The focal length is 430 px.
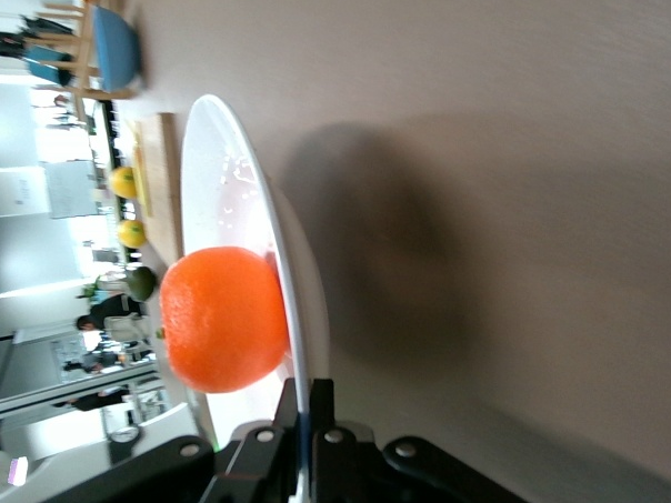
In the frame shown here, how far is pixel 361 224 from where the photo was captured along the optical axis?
0.211 meters

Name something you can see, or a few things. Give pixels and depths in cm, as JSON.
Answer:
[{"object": "orange", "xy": [221, 321], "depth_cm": 18.3}, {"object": "plate", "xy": [232, 169], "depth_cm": 23.6}]

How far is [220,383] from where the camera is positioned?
0.188 meters

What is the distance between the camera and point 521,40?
123mm

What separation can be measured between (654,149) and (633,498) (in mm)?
93

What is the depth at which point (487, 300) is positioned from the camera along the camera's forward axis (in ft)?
0.492

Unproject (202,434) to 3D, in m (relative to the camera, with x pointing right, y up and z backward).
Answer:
(-0.225, -0.311, -0.730)

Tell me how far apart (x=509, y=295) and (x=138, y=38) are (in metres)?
0.750

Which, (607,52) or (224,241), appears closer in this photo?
(607,52)

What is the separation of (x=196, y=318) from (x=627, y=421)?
0.155 metres

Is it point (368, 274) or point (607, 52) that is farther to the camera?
point (368, 274)

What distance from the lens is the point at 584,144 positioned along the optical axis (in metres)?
0.112

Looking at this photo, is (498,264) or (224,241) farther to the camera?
(224,241)

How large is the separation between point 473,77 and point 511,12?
0.069 ft

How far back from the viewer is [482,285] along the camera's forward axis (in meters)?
0.151

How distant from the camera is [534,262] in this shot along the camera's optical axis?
131 mm

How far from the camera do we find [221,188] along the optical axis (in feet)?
0.814

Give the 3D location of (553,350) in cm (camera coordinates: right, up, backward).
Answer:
(6.7, -3.0, -13.0)
